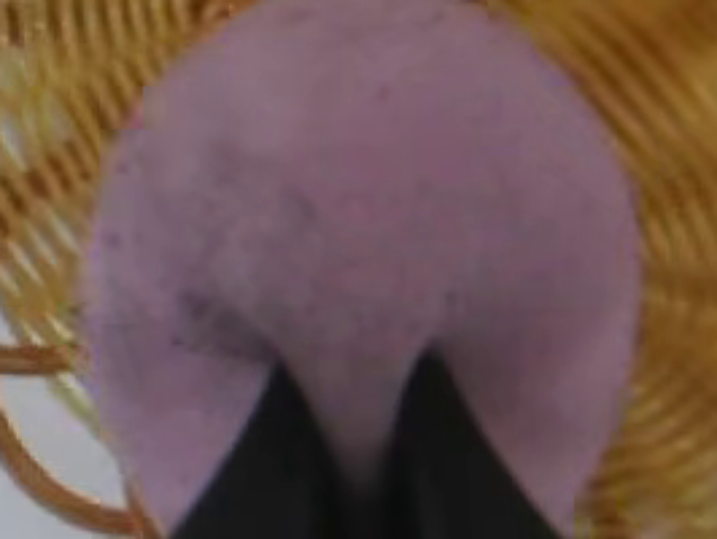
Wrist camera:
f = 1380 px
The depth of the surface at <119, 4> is 190 millimetres.
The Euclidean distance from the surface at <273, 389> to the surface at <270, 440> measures 10 millimetres.
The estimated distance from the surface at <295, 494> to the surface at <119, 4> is 110 millimetres.
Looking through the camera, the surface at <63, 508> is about 233 millimetres away.
